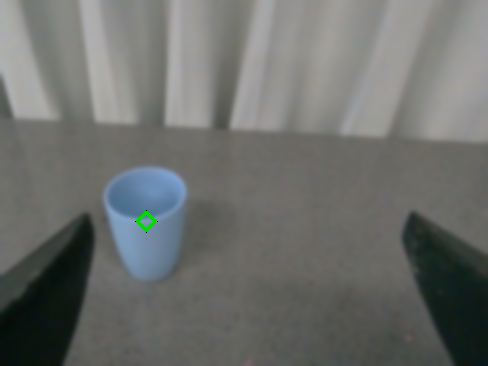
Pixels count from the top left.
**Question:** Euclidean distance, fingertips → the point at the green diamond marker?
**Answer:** Around 9.5 inches to the point at the green diamond marker.

